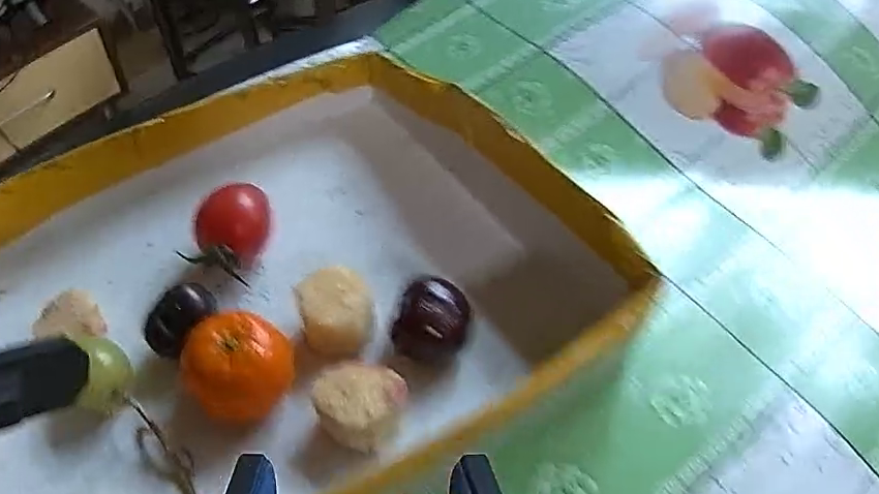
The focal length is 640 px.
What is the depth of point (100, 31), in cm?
147.9
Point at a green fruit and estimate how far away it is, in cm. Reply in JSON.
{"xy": [104, 372], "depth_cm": 20.6}
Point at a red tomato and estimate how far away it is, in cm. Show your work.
Position in the image: (234, 219)
Opposite edges: (198, 205), (270, 235)
Apparent span = √((270 − 198)² + (235 − 205)²) = 78 px
Actual span ≈ 3.0 cm
Depth = focal length × actual span / apparent span = 640 × 3.0 / 78 = 24.6 cm
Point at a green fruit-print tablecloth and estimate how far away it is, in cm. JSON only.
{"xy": [813, 305], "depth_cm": 21.3}
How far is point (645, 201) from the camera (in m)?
0.26
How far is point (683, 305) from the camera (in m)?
0.22
